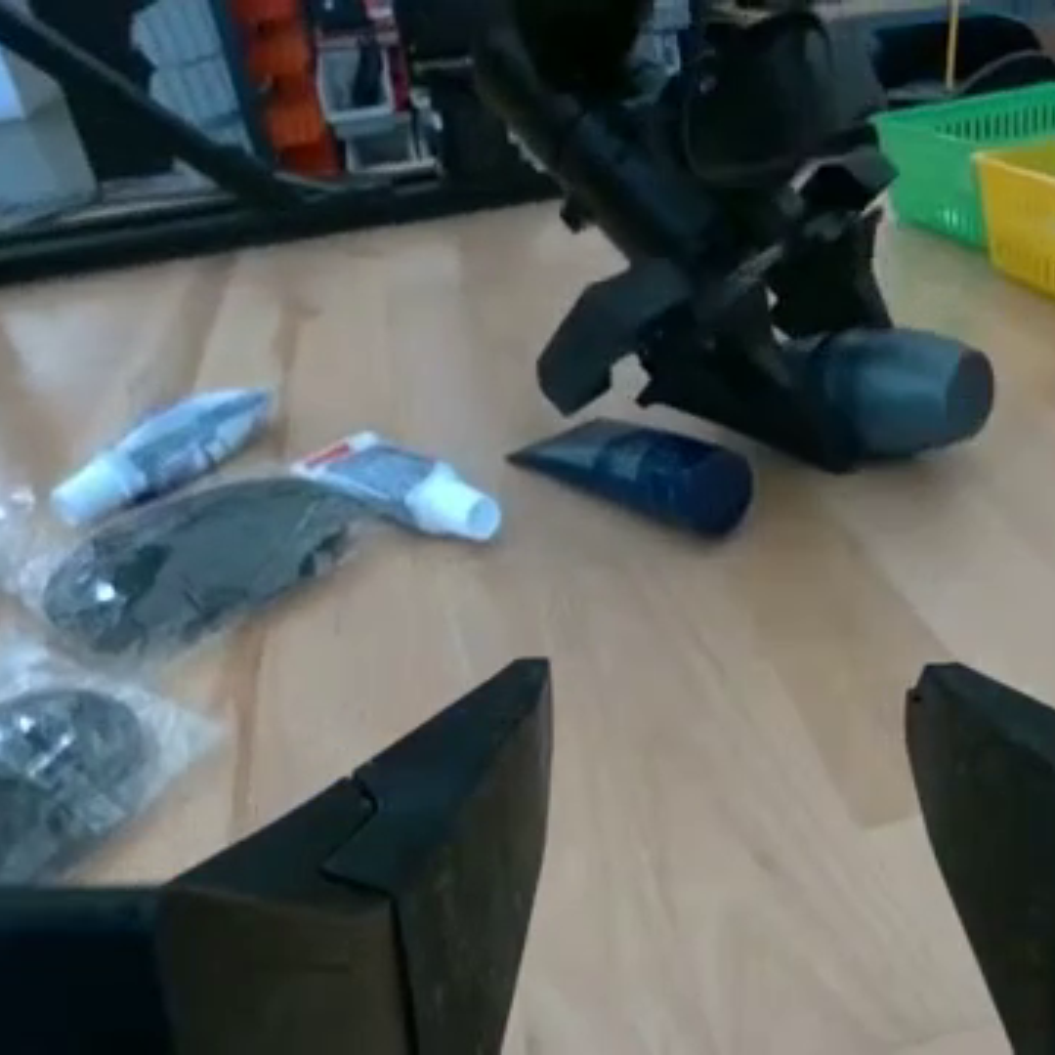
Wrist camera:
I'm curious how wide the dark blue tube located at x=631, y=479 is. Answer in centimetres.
2.9 centimetres
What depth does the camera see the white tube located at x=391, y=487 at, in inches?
13.1 inches
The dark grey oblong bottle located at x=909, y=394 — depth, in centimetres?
32.4 centimetres
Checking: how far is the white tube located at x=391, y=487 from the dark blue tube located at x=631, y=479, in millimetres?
85 millimetres
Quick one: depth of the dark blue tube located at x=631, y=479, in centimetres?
32.1 centimetres
